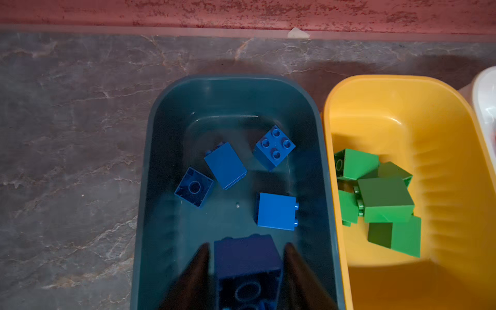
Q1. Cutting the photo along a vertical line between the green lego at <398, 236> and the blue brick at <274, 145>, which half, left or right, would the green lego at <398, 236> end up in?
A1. right

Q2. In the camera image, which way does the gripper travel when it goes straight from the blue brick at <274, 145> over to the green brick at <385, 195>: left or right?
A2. right

